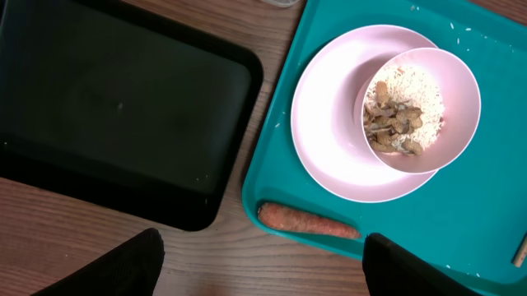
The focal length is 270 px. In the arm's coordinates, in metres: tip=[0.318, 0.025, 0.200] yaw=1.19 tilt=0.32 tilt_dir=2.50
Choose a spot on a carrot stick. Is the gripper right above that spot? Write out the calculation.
Carrot stick: at (286, 219)
Where the gripper would land: (248, 153)
Error right in the image ≈ 0.039 m
Error up in the image ≈ -0.068 m
Image right, in the arm's axes = (cos(yaw), sin(yaw)) = (cos(1.19), sin(1.19)) = (0.372, 0.928)
Image up, in the arm's axes = (-sin(yaw), cos(yaw)) = (-0.928, 0.372)
Move = error right * image right + error up * image up = 0.039 * (0.372, 0.928) + (-0.068) * (-0.928, 0.372) = (0.078, 0.011) m
Target = tip + move = (0.318, 0.025) + (0.078, 0.011) = (0.396, 0.036) m
Length of the move = sqrt(0.078^2 + 0.011^2) = 0.079 m
Lined up (within 0.02 m)? 0.079 >= 0.02, so no
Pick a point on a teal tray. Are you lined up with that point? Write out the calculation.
Teal tray: at (456, 222)
Where the gripper would land: (248, 153)
Error right in the image ≈ 0.260 m
Error up in the image ≈ -0.091 m
Image right, in the arm's axes = (cos(yaw), sin(yaw)) = (cos(1.19), sin(1.19)) = (0.372, 0.928)
Image up, in the arm's axes = (-sin(yaw), cos(yaw)) = (-0.928, 0.372)
Move = error right * image right + error up * image up = 0.260 * (0.372, 0.928) + (-0.091) * (-0.928, 0.372) = (0.181, 0.207) m
Target = tip + move = (0.318, 0.025) + (0.181, 0.207) = (0.499, 0.232) m
Length of the move = sqrt(0.181^2 + 0.207^2) = 0.275 m
Lined up (within 0.02 m)? 0.275 >= 0.02, so no
